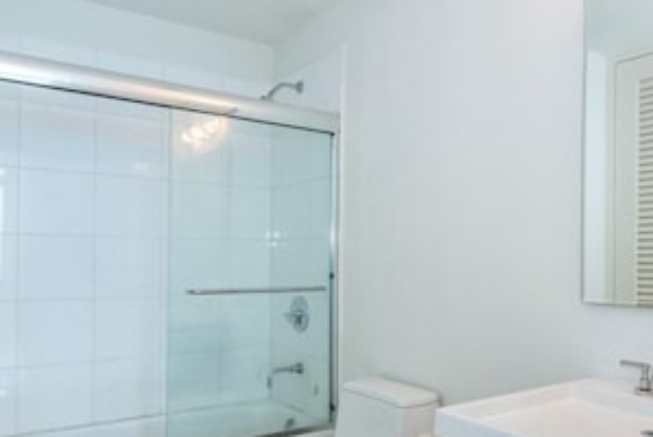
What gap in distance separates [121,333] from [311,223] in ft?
3.48

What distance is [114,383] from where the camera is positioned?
2956 mm

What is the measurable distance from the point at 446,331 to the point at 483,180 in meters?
0.56

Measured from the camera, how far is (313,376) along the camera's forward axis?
9.25 ft

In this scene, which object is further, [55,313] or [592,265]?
[55,313]

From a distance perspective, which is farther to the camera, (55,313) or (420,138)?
(55,313)

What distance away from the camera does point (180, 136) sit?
2879 mm

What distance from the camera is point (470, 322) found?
207cm

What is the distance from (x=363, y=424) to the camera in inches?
87.3

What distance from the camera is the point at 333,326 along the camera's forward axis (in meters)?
2.80

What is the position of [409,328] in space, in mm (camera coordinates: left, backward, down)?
(-331, -2347, 438)

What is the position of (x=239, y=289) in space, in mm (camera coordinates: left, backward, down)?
(402, -2918, 346)

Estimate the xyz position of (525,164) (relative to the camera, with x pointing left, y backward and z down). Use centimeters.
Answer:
(-64, -191, -17)

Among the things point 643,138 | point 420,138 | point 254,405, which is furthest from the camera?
point 254,405

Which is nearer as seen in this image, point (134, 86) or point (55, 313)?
point (134, 86)

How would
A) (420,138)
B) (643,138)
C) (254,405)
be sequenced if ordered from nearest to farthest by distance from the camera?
(643,138) → (420,138) → (254,405)

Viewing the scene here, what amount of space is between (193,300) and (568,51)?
1864 mm

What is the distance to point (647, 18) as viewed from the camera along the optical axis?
162 cm

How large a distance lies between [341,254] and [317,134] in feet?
1.83

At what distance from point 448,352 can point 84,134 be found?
197cm

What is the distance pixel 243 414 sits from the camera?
269 centimetres

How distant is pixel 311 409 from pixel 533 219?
1449 millimetres

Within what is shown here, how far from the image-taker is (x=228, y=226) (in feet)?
9.95
